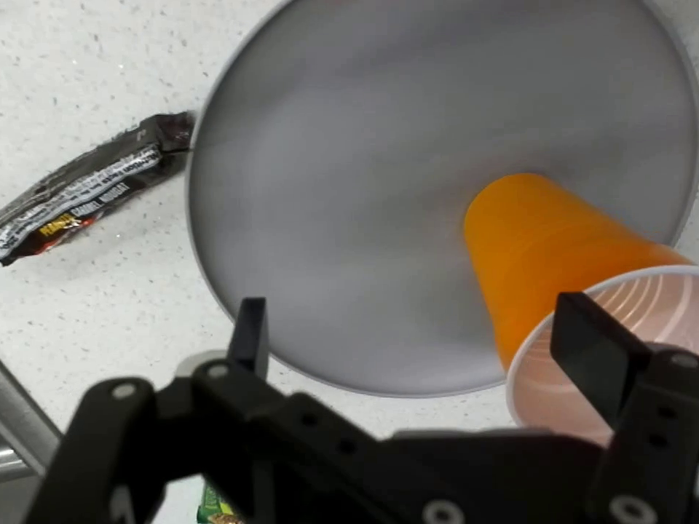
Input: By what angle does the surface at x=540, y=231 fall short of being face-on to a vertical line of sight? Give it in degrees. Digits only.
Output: 83
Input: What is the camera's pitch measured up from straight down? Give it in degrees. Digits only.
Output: 32
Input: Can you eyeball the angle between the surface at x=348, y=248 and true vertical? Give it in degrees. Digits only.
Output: 89
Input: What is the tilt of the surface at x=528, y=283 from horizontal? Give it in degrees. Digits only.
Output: 86
